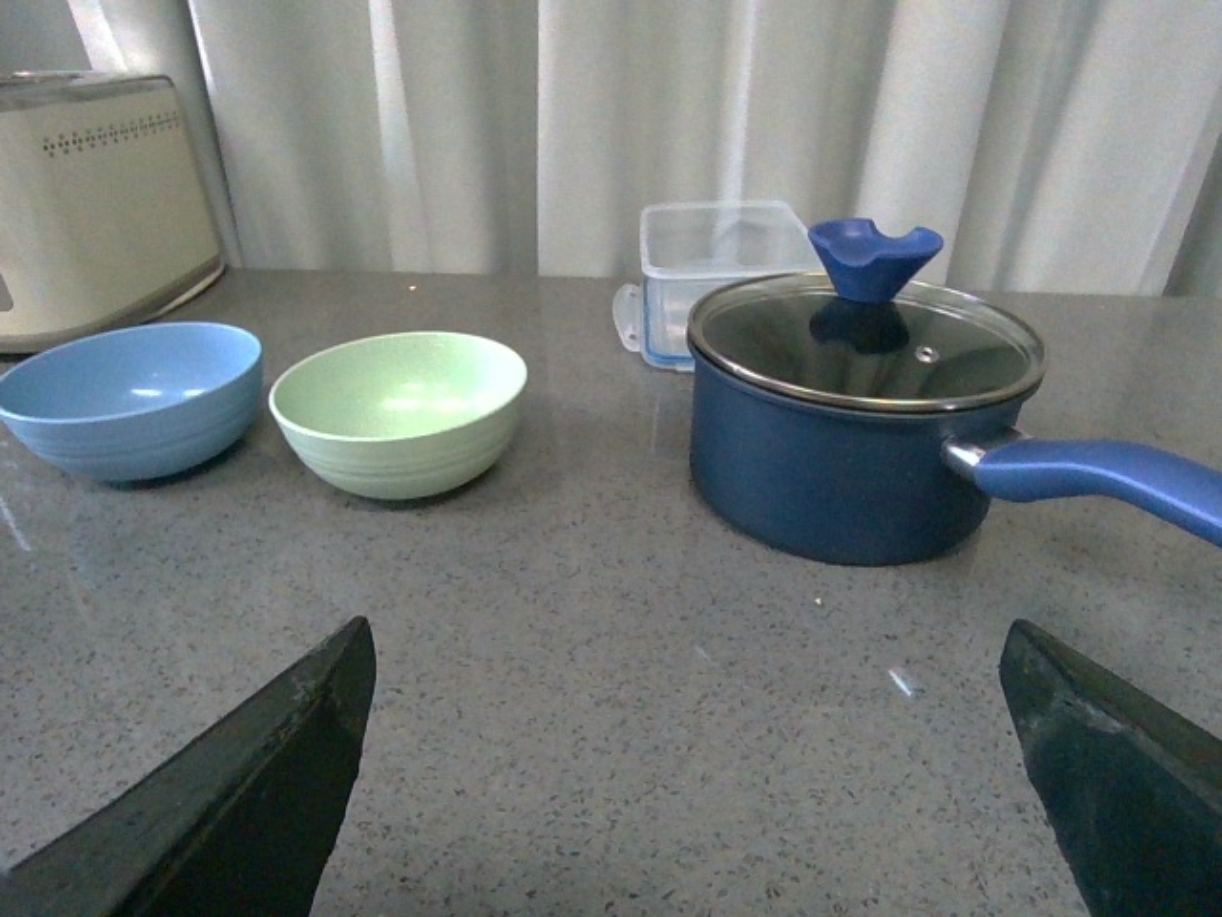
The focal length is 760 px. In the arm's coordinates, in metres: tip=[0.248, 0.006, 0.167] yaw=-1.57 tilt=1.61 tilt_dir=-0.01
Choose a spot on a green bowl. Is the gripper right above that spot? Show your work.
Green bowl: pixel (392, 415)
Spot straight below the gripper: below the image
Error right in the image ≈ -0.146 m
Error up in the image ≈ 0.351 m
Image right, in the arm's axes = (cos(yaw), sin(yaw)) = (cos(-1.57), sin(-1.57)) = (0.001, -1.000)
Image up, in the arm's axes = (-sin(yaw), cos(yaw)) = (1.000, 0.001)
Move = error right × image right + error up × image up = -0.146 × (0.001, -1.000) + 0.351 × (1.000, 0.001) = (0.351, 0.146) m
Target = tip + move = (0.248, 0.006) + (0.351, 0.146) = (0.599, 0.152) m
Length of the move = √(0.351² + 0.146²) = 0.380 m
Lined up (within 0.02 m)? 0.380 ≥ 0.02, so no
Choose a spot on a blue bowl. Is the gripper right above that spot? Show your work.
Blue bowl: pixel (149, 428)
Spot straight below the gripper: below the image
Error right in the image ≈ -0.245 m
Error up in the image ≈ 0.271 m
Image right, in the arm's axes = (cos(yaw), sin(yaw)) = (cos(-1.57), sin(-1.57)) = (0.001, -1.000)
Image up, in the arm's axes = (-sin(yaw), cos(yaw)) = (1.000, 0.001)
Move = error right × image right + error up × image up = -0.245 × (0.001, -1.000) + 0.271 × (1.000, 0.001) = (0.271, 0.245) m
Target = tip + move = (0.248, 0.006) + (0.271, 0.245) = (0.519, 0.251) m
Length of the move = √(0.271² + 0.245²) = 0.365 m
Lined up (within 0.02 m)? 0.365 ≥ 0.02, so no
